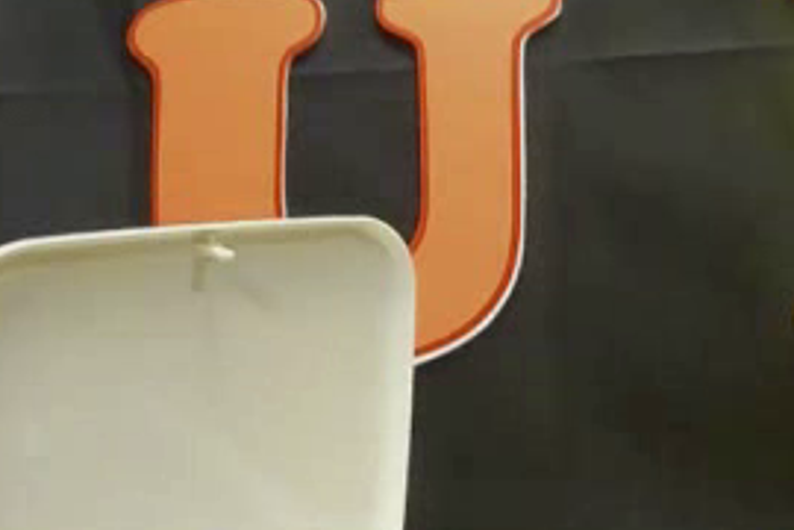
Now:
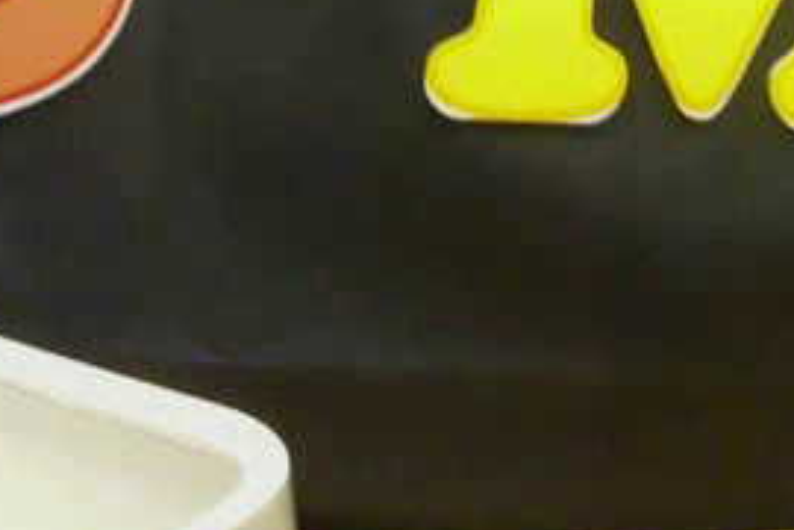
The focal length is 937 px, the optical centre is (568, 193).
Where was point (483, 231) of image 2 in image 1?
out of view
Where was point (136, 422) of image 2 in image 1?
out of view
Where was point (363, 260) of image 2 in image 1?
[756, 477]
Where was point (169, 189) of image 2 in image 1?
[575, 425]
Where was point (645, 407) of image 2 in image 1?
out of view
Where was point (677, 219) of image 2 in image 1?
out of view
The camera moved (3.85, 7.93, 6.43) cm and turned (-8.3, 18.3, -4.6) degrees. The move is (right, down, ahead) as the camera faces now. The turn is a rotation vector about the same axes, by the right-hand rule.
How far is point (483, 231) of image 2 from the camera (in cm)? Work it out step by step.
Match in image 1: out of view, so can't triangulate
Estimated depth ≈ 55.2 cm
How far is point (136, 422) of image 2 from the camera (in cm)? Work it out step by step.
Match in image 1: out of view, so can't triangulate
Estimated depth ≈ 25.1 cm
